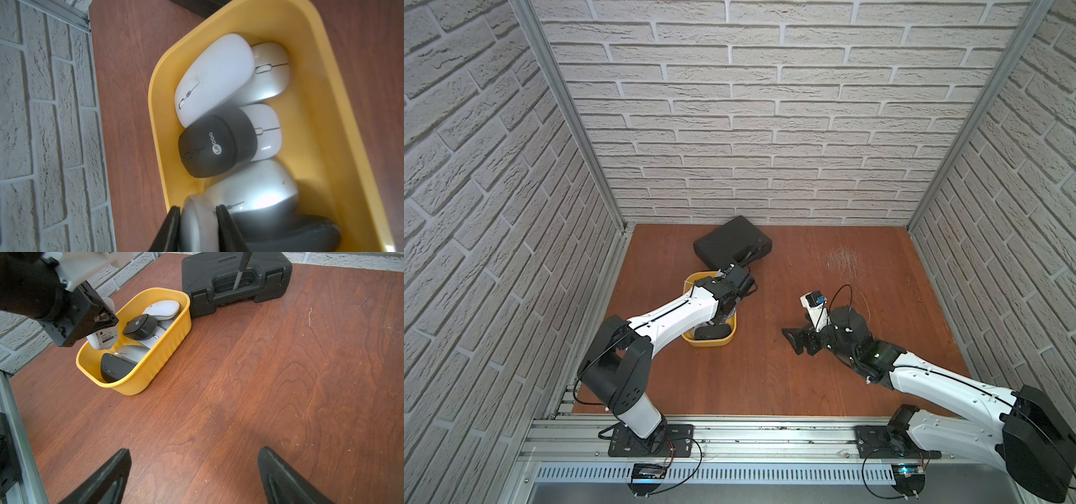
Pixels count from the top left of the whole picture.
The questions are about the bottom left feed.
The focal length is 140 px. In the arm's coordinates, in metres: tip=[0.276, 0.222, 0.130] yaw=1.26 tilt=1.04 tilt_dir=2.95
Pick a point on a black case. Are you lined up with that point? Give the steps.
Black case: pixel (200, 275)
Where the gripper would land if it went straight down: (214, 464)
Gap right in the picture ≈ -0.003 m
Gap up in the picture ≈ 0.367 m
Picture right, in the arm's axes = (cos(yaw), sin(yaw)) = (cos(1.26), sin(1.26)) = (0.306, 0.952)
Picture up, in the arm's axes = (-sin(yaw), cos(yaw)) = (-0.952, 0.306)
Move = gap right × picture right + gap up × picture up = -0.003 × (0.306, 0.952) + 0.367 × (-0.952, 0.306) = (-0.350, 0.109) m
New position = tip + move = (0.276, 0.222) + (-0.350, 0.109) = (-0.074, 0.331) m
Distance to move = √((-0.350)² + 0.109²) = 0.367 m
Lined up (within 0.02 m)? 0.367 ≥ 0.02, so no
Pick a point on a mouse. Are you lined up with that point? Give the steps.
Mouse: pixel (103, 338)
Where the gripper would land if it went straight down: (214, 464)
Gap right in the picture ≈ -0.165 m
Gap up in the picture ≈ 0.168 m
Picture right, in the arm's axes = (cos(yaw), sin(yaw)) = (cos(1.26), sin(1.26)) = (0.306, 0.952)
Picture up, in the arm's axes = (-sin(yaw), cos(yaw)) = (-0.952, 0.306)
Move = gap right × picture right + gap up × picture up = -0.165 × (0.306, 0.952) + 0.168 × (-0.952, 0.306) = (-0.210, -0.106) m
New position = tip + move = (0.276, 0.222) + (-0.210, -0.106) = (0.066, 0.116) m
Distance to move = √((-0.210)² + (-0.106)²) = 0.235 m
Lined up (within 0.02 m)? 0.235 ≥ 0.02, so no
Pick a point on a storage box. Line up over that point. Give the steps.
Storage box: pixel (166, 345)
Where the gripper would land if it went straight down: (214, 464)
Gap right in the picture ≈ -0.077 m
Gap up in the picture ≈ 0.188 m
Picture right, in the arm's axes = (cos(yaw), sin(yaw)) = (cos(1.26), sin(1.26)) = (0.306, 0.952)
Picture up, in the arm's axes = (-sin(yaw), cos(yaw)) = (-0.952, 0.306)
Move = gap right × picture right + gap up × picture up = -0.077 × (0.306, 0.952) + 0.188 × (-0.952, 0.306) = (-0.203, -0.016) m
New position = tip + move = (0.276, 0.222) + (-0.203, -0.016) = (0.073, 0.206) m
Distance to move = √((-0.203)² + (-0.016)²) = 0.204 m
Lined up before the move (within 0.02 m)? 0.204 ≥ 0.02, so no
